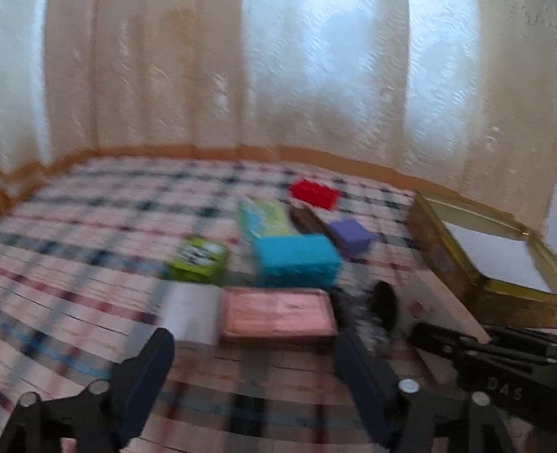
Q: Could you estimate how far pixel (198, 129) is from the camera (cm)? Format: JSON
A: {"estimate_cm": 44.1}
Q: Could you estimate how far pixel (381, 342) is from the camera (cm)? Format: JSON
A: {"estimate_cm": 14.1}
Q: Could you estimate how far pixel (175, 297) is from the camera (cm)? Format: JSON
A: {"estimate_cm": 16.1}
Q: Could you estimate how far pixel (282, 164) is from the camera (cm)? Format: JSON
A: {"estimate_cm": 47.2}
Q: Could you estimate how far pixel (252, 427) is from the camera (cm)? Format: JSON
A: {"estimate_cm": 11.4}
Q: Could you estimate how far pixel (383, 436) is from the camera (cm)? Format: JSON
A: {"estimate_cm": 5.6}
